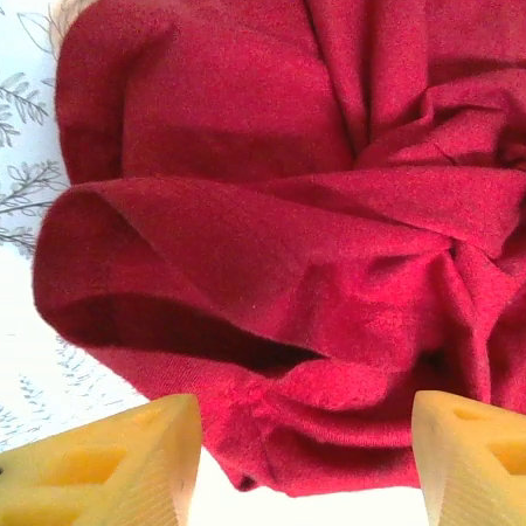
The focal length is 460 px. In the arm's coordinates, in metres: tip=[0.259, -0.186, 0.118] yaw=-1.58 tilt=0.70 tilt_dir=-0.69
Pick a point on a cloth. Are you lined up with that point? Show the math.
Cloth: at (368, 186)
Spot straight below the gripper: (227, 371)
Gap right in the picture ≈ 0.045 m
Gap up in the picture ≈ 0.058 m
Picture right, in the arm's axes = (cos(yaw), sin(yaw)) = (cos(-1.58), sin(-1.58)) = (-0.009, -1.000)
Picture up, in the arm's axes = (-sin(yaw), cos(yaw)) = (1.000, -0.009)
Move = gap right × picture right + gap up × picture up = 0.045 × (-0.009, -1.000) + 0.058 × (1.000, -0.009) = (0.058, -0.046) m
New position = tip + move = (0.259, -0.186) + (0.058, -0.046) = (0.317, -0.232) m
Length of the move = √(0.058² + (-0.046)²) = 0.074 m
Lined up (within 0.02 m)? 0.074 ≥ 0.02, so no
